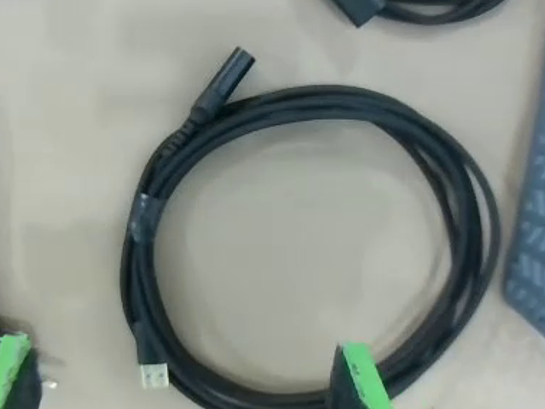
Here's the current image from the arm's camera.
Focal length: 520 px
Taking depth into account, the spot at pixel x=134, y=213 and the spot at pixel x=130, y=244 are 1.4 centimeters apart.
Along the camera's viewing axis, the spot at pixel x=231, y=234 is 23.6 centimeters out.
The camera depth at the spot at pixel x=512, y=249 is 24.7 centimeters.
The spot at pixel x=134, y=213 is at a depth of 21.8 centimeters.
